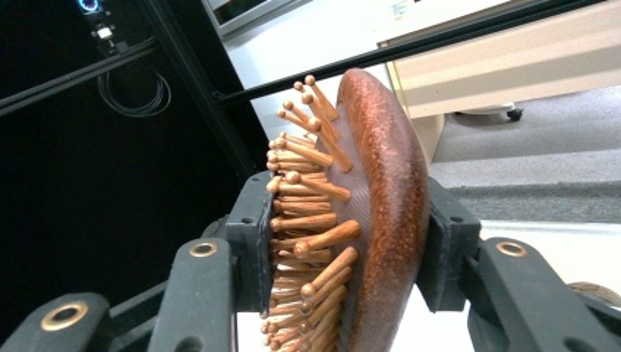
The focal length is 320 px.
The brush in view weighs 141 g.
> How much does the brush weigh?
141 g
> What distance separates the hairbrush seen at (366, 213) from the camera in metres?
0.082
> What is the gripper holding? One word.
Hairbrush
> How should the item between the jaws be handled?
Grip it firmly but gently so the wooden pins don't bend or come loose.
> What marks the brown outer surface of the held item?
Small lighter speckles
